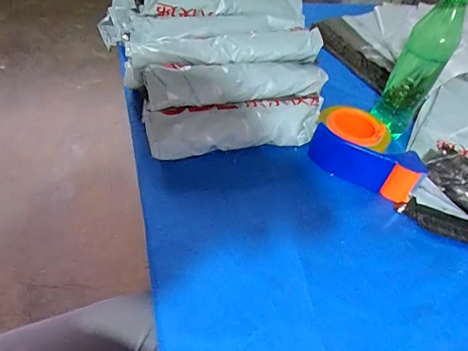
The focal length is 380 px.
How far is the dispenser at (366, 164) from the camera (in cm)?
54.0
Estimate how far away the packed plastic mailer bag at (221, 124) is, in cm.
54.0
